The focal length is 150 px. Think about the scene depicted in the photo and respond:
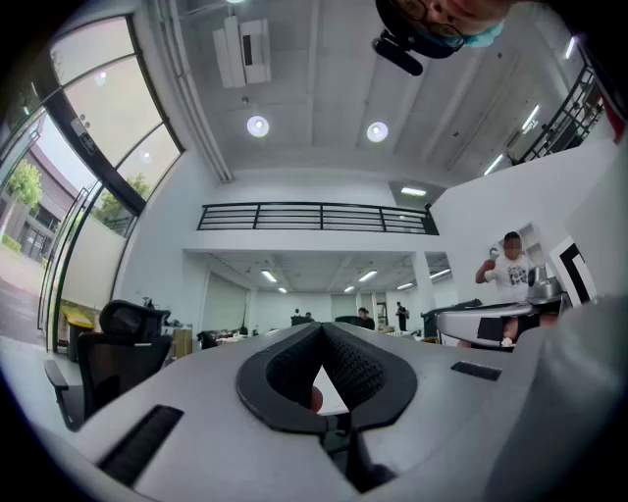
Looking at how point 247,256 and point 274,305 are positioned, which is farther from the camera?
point 274,305

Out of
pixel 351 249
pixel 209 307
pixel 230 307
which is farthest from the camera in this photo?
pixel 230 307

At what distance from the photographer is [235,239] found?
8.918ft

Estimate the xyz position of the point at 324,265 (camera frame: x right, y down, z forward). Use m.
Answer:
(0.179, 0.414, 4.114)

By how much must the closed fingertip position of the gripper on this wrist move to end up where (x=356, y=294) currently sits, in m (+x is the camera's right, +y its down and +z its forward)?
(1.974, 2.213, 7.174)

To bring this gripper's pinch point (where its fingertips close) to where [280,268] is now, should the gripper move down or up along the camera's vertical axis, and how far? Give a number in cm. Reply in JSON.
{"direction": "down", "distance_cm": 46.5}

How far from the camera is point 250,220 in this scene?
316.9 centimetres

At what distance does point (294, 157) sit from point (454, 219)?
448.8cm

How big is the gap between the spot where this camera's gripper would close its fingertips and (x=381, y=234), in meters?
3.119

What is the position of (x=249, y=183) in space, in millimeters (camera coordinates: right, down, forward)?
(-1890, -1854, 3702)

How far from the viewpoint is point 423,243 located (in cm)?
292.0

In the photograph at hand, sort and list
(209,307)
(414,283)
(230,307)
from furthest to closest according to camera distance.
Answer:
(414,283)
(230,307)
(209,307)

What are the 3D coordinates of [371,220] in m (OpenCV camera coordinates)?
(1.258, -0.717, 3.340)

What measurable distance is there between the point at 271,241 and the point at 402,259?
3.579 m

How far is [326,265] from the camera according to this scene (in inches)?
162.06

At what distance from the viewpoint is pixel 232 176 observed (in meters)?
3.668

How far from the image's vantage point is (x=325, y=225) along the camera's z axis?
3.251 meters

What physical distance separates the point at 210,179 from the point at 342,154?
392.0cm

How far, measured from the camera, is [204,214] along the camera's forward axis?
3.123 metres

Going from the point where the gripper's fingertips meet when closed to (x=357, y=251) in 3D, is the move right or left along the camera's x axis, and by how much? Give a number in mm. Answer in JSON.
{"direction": "right", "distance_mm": 754}

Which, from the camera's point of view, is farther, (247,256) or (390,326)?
(390,326)

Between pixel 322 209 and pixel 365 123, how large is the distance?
315.4 cm

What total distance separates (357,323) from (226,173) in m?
4.620

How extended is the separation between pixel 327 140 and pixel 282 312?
23.330ft

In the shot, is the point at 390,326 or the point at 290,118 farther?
the point at 390,326

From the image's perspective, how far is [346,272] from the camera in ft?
15.712

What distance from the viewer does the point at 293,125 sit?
3.415m
